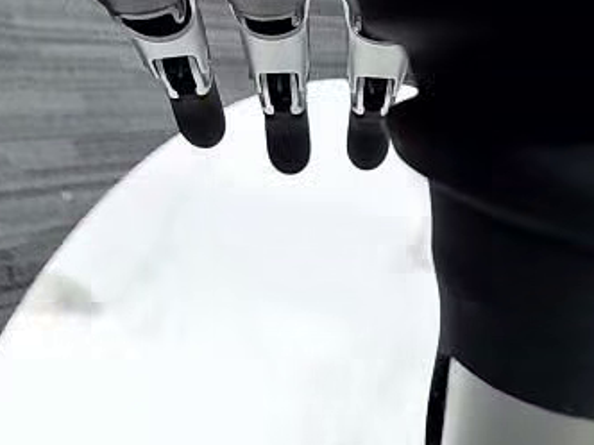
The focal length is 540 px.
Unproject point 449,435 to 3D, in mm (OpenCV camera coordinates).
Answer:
(21, 30, 73)

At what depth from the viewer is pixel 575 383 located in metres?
0.055

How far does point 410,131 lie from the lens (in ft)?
0.200

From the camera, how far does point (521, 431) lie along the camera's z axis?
6.1 centimetres

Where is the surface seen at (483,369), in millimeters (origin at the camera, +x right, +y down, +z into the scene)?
(23, 18, 63)

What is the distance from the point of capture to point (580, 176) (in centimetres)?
4.7

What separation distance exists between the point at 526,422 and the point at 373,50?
0.391ft

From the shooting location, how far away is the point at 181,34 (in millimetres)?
154

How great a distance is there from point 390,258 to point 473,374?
33.9cm

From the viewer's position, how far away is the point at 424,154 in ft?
0.195

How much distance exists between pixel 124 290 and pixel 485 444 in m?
0.254

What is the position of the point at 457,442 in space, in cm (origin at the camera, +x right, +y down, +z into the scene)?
(2.2, 3.0, 7.1)

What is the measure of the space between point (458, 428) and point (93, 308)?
0.246 metres

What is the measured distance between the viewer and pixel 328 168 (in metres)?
0.392

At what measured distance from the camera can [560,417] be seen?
5.8cm

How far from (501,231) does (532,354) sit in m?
0.015

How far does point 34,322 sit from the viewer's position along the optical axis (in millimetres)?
272
